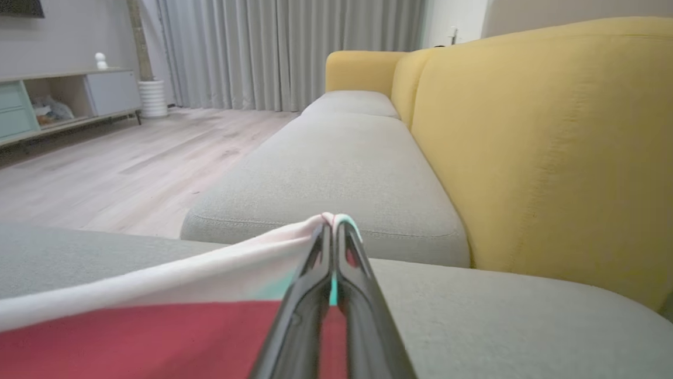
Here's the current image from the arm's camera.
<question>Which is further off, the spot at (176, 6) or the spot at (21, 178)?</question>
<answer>It would be the spot at (176, 6).</answer>
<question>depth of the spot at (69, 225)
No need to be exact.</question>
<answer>About 111 centimetres from the camera.</answer>
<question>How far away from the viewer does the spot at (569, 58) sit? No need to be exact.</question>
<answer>I'd say 40 centimetres.</answer>
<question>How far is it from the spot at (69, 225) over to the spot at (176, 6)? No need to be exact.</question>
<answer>About 321 centimetres, straight-line.</answer>
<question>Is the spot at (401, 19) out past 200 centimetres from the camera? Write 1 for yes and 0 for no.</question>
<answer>1</answer>
